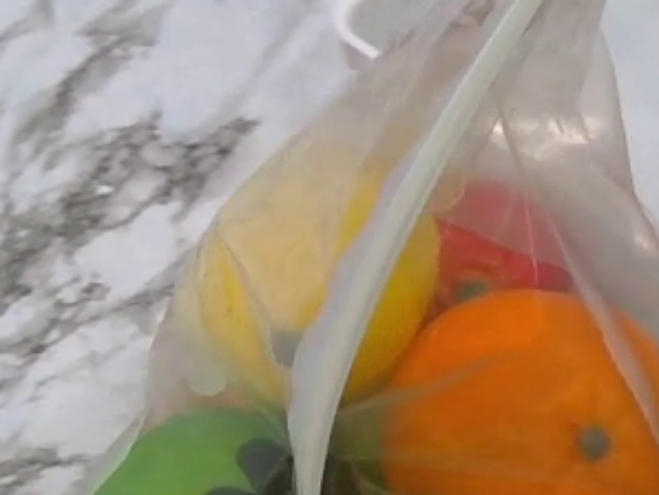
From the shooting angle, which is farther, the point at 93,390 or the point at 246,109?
the point at 246,109

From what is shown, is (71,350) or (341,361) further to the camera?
(71,350)

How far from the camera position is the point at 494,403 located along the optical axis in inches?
6.87

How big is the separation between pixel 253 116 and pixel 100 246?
4.29 inches

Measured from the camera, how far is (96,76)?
51.1 centimetres

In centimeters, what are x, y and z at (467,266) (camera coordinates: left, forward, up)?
(-3.2, 20.2, -0.5)

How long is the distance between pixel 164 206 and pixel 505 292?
31.2 cm

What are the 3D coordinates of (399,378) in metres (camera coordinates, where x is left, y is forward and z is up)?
(-0.015, 0.185, -0.028)

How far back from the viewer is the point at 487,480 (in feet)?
0.56

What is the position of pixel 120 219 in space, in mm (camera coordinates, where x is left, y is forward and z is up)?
(111, 474, 14)

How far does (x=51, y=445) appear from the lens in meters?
0.43

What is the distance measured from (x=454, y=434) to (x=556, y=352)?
2.8cm

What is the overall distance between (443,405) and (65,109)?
38.6 cm

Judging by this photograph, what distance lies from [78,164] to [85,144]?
12 mm

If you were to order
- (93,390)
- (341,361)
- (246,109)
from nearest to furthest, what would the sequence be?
(341,361), (93,390), (246,109)

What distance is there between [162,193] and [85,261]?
0.06m

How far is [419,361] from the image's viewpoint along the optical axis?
0.18m

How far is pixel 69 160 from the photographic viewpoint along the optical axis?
0.49m

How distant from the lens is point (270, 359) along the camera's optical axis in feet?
0.52

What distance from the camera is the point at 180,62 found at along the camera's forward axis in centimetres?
50.8

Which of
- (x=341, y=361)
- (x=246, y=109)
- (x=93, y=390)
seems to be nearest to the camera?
(x=341, y=361)

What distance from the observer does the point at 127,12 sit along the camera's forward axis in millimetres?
526
